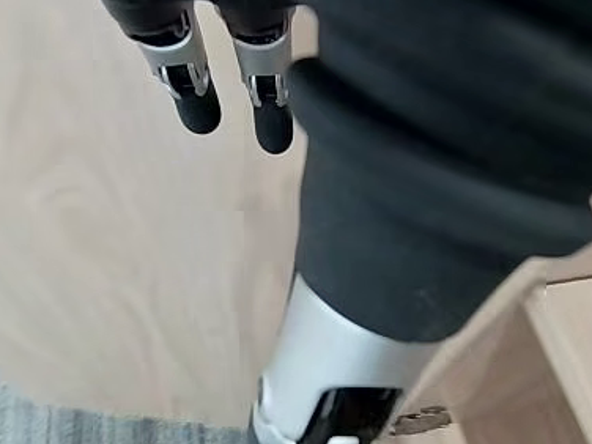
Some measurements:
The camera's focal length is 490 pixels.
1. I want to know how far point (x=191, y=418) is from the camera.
About 24.0 in.
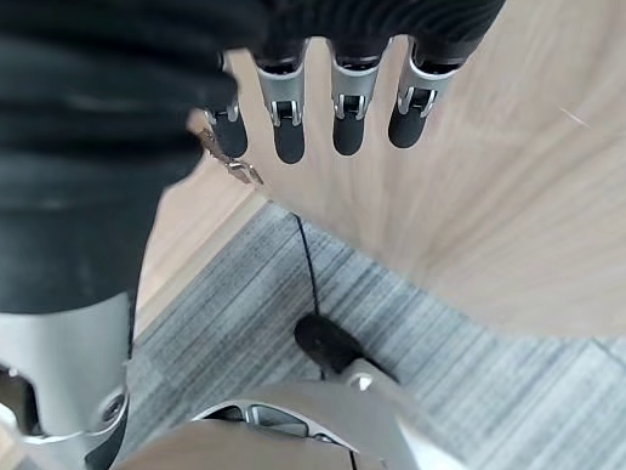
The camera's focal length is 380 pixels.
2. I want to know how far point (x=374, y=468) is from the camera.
About 6.5 in.
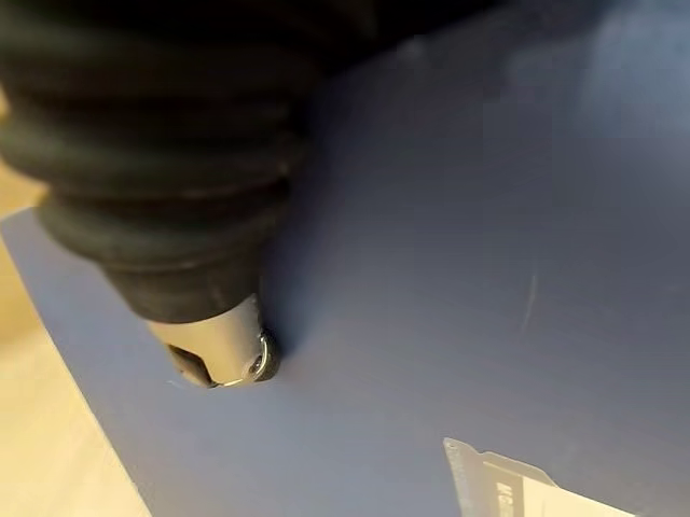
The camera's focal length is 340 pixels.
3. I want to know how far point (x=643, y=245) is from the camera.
About 2.3 in.
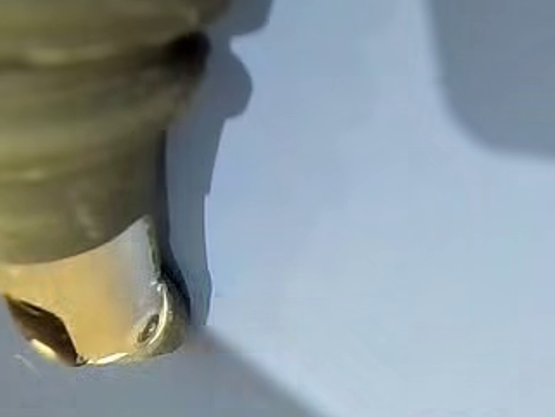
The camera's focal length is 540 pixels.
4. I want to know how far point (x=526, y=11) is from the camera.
About 2.3 in.
